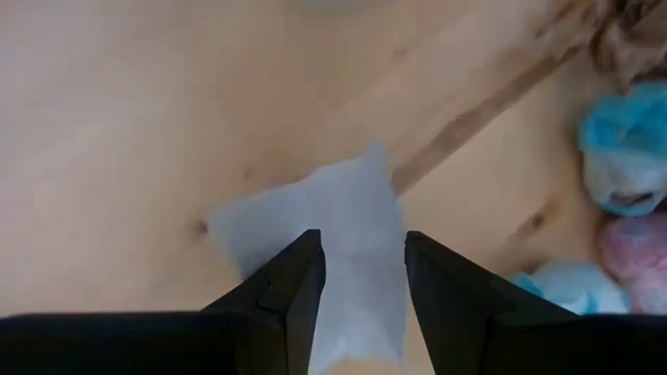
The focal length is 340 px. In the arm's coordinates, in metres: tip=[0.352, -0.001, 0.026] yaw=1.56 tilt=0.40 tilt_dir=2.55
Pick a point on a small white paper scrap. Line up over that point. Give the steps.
Small white paper scrap: pixel (344, 218)
Where the gripper would land: (347, 238)
Offset right in the image ≈ -0.002 m
Offset up in the image ≈ 0.008 m
Image right, in the arm's axes = (cos(yaw), sin(yaw)) = (cos(1.56), sin(1.56)) = (0.011, 1.000)
Image up, in the arm's axes = (-sin(yaw), cos(yaw)) = (-1.000, 0.011)
Move = offset right × image right + offset up × image up = -0.002 × (0.011, 1.000) + 0.008 × (-1.000, 0.011) = (-0.008, -0.002) m
New position = tip + move = (0.352, -0.001) + (-0.008, -0.002) = (0.344, -0.003) m
Distance to move = √((-0.008)² + (-0.002)²) = 0.008 m
Lined up to begin with (within 0.02 m)? 0.008 < 0.02, so yes
